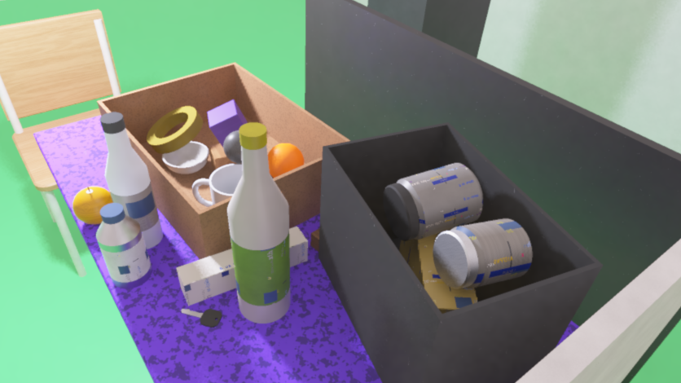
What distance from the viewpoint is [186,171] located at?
3.024 ft

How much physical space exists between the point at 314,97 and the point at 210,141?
0.47 meters

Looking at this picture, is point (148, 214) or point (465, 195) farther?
point (148, 214)

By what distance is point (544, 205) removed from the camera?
0.91 meters

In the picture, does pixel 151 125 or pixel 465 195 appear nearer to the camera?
pixel 465 195

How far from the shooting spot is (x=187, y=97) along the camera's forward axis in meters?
1.03

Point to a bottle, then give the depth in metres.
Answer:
(123,248), 0.681 metres

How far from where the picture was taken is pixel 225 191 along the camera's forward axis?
2.832 ft

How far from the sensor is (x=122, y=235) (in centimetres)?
67.6

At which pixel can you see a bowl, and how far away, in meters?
[186, 158], 0.980 meters

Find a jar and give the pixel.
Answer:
(482, 253)

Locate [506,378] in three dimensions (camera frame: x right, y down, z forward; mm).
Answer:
(206, 232, 614)

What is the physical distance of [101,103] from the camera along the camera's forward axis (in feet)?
3.00

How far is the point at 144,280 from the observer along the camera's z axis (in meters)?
0.74

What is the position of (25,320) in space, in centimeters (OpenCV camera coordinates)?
(-112.9, 46.3, 173.8)

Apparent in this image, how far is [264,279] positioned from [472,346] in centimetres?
27.2

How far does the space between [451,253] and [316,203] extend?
35.8cm

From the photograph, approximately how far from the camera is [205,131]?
3.504 feet

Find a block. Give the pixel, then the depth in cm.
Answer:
(226, 120), 89.5 cm

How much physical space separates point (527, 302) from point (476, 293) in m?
0.24

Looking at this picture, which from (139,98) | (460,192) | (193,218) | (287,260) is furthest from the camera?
(139,98)
